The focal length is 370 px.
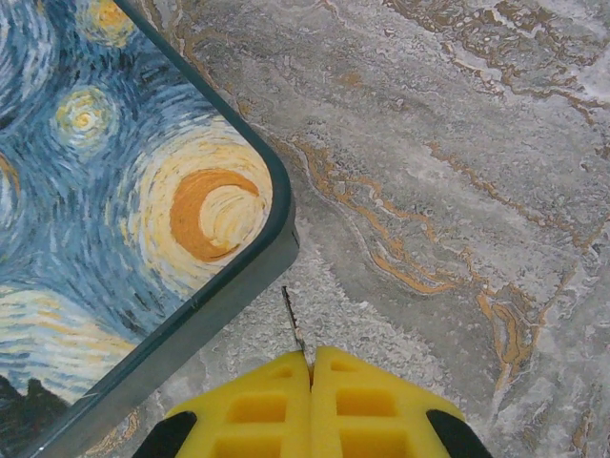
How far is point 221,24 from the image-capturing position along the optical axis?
170 millimetres

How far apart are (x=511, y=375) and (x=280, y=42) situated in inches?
6.60

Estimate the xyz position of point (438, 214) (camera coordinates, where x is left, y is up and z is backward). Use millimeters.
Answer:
(-54, 6, -151)

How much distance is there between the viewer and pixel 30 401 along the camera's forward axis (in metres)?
0.098

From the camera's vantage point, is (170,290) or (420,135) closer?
(170,290)

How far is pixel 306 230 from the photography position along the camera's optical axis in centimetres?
15.2

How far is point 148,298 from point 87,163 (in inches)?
1.74

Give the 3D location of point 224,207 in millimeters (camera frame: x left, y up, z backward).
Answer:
(22, 6, -102)

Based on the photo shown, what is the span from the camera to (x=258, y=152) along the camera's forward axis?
0.336 ft

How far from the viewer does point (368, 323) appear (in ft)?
0.475

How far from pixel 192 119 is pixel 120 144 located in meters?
0.023

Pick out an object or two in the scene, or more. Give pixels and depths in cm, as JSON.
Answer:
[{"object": "key", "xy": [293, 320], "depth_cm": 14.6}]

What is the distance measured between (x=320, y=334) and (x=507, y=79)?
0.134m

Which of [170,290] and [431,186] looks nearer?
[170,290]

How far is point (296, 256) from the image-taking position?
0.474 ft

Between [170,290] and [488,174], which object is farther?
[488,174]

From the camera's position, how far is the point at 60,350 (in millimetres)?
100

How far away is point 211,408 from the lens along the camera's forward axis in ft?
0.214
